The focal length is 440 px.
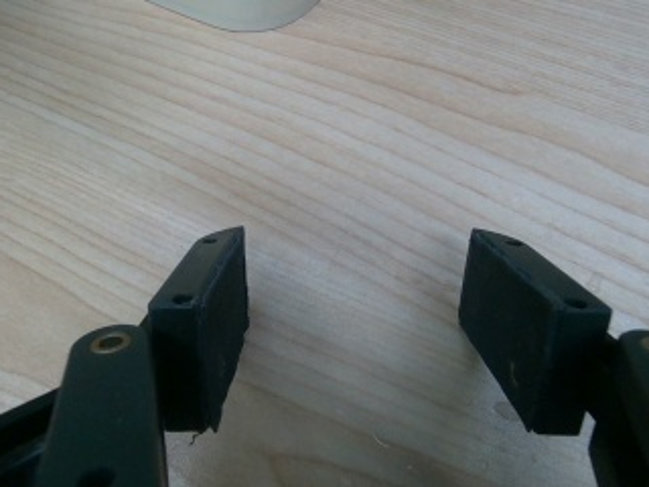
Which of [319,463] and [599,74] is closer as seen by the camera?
[319,463]

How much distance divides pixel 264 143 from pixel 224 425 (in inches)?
3.16

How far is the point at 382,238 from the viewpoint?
120 millimetres

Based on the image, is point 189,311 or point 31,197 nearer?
point 189,311

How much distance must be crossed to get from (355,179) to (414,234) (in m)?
0.024

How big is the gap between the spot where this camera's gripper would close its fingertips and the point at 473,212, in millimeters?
41

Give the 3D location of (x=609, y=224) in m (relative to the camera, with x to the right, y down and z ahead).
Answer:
(0.079, -0.005, 0.123)

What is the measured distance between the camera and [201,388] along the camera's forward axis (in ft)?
0.222

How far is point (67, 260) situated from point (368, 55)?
115 millimetres

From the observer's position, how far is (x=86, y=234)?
11.9 cm

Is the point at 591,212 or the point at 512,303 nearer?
the point at 512,303

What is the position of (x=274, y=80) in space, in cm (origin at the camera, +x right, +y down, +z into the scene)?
(-1.7, -5.5, 14.7)

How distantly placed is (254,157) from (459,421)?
89 millimetres

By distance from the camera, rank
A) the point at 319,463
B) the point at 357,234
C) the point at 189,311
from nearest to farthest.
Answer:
the point at 189,311
the point at 319,463
the point at 357,234

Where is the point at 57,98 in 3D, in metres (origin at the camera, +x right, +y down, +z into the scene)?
(-0.088, -0.048, 0.142)

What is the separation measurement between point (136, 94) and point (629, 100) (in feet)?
0.527

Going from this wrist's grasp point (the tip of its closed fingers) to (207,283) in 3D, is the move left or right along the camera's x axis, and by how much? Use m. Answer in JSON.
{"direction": "left", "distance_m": 0.024}

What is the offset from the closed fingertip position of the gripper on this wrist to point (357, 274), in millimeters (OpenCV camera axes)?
(3, 2, 2)

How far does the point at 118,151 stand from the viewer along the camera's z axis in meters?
0.132

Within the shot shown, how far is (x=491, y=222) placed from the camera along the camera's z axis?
123mm

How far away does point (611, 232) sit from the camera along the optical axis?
0.400 ft

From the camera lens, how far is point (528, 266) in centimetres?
7.6

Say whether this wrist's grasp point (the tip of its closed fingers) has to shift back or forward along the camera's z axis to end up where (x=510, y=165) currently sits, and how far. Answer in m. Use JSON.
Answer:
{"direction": "forward", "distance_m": 0.019}

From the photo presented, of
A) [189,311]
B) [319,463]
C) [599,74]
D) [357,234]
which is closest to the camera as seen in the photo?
[189,311]

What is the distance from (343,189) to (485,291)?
0.055m

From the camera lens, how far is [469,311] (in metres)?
0.103

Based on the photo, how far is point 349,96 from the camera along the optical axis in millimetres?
144
